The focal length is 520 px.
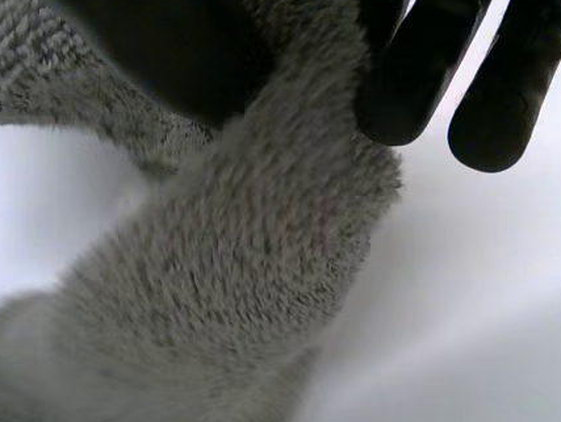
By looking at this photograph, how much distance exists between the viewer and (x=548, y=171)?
319 mm

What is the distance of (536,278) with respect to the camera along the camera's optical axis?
0.959 ft

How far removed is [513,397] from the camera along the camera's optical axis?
0.267 meters

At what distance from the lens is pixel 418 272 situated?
11.31 inches

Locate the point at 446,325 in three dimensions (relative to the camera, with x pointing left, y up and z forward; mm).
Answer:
(-90, -62, 278)

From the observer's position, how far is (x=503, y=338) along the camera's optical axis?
27.9 cm

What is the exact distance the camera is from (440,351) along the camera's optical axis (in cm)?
27.3

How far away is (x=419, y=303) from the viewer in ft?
0.923

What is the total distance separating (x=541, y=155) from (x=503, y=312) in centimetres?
11.1

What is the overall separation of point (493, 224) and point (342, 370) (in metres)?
0.125

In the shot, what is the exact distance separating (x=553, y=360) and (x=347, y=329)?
4.56 inches

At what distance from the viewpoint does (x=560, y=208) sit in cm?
30.9

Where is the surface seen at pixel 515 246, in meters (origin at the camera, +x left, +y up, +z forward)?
(-0.139, -0.021, 0.297)

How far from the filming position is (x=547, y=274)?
0.294 m

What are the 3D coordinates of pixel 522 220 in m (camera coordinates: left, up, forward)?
(-0.146, -0.006, 0.303)
